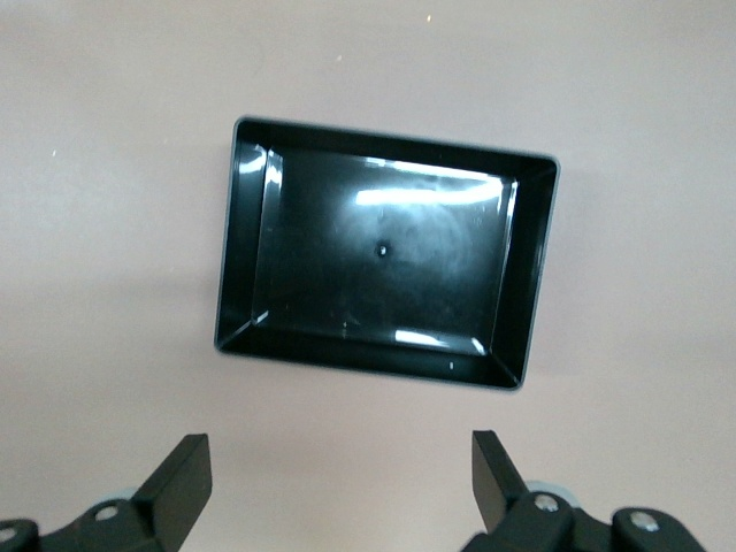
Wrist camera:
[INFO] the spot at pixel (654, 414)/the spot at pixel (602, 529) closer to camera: spot at pixel (602, 529)
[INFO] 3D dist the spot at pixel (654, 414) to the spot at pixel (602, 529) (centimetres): 55.4
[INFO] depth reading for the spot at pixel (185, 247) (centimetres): 54.8
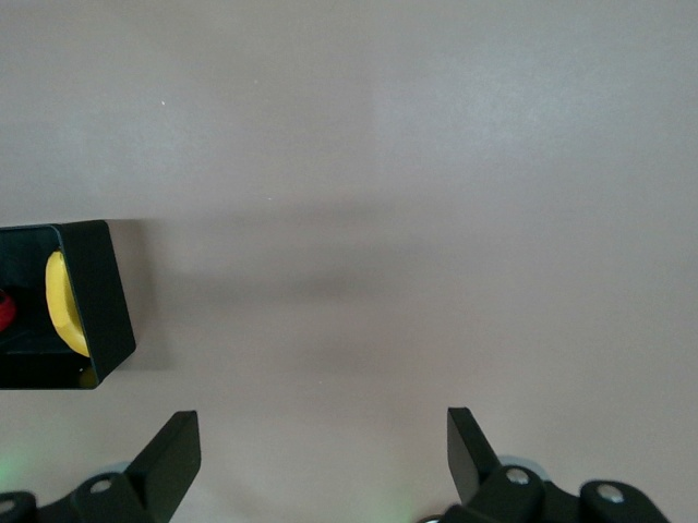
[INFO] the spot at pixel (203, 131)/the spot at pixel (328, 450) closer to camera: spot at pixel (203, 131)
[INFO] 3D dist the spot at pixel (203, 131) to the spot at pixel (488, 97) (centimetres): 38.4
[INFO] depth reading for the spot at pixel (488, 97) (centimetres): 52.0
